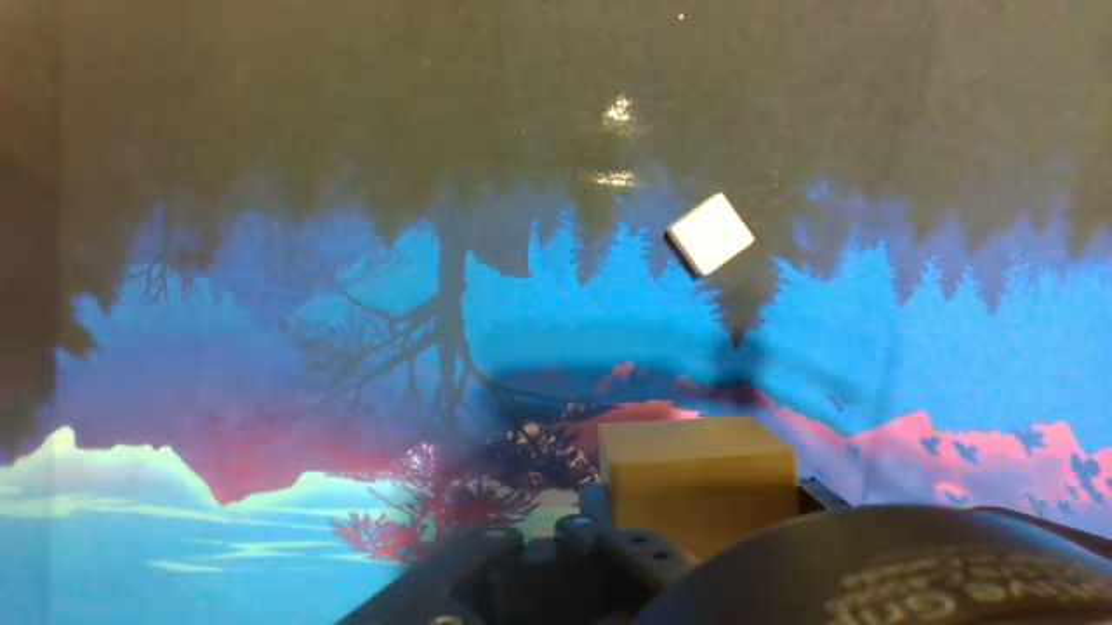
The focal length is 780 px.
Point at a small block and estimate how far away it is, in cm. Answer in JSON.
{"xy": [713, 236], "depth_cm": 39.0}
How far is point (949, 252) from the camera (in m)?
0.418
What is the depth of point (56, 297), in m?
0.426
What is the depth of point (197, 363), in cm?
42.8
